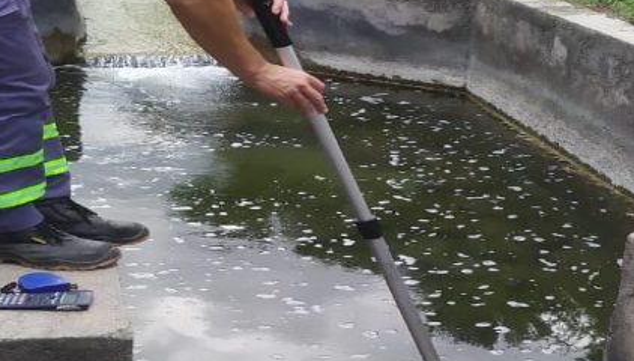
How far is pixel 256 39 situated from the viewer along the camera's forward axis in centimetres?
790

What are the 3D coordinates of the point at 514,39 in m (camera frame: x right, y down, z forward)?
(1.11, -0.79, 6.73)

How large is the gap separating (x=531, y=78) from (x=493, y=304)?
2.50 m

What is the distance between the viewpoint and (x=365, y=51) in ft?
25.0

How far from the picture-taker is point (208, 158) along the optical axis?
585 centimetres

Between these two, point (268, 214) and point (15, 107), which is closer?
point (15, 107)

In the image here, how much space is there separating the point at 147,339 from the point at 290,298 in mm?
599

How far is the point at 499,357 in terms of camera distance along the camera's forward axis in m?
3.95

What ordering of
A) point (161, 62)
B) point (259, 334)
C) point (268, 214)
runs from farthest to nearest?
point (161, 62), point (268, 214), point (259, 334)

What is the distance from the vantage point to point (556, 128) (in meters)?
6.26

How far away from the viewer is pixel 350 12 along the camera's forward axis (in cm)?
762

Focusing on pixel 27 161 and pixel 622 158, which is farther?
pixel 622 158

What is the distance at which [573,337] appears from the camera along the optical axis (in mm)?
4132

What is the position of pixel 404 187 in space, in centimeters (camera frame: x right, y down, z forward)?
(41, 3, 557)

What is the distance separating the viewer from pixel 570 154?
6093mm

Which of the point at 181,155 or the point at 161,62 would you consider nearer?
the point at 181,155

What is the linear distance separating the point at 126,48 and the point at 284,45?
5.23 meters

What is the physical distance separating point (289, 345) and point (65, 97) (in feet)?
11.7

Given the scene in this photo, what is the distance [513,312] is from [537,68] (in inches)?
98.7

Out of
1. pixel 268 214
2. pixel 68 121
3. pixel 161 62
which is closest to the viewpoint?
pixel 268 214

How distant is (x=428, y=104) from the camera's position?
7.07 meters

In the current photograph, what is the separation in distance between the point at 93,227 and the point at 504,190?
2835 millimetres

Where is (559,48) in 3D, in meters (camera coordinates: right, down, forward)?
(1.27, -0.69, 6.26)
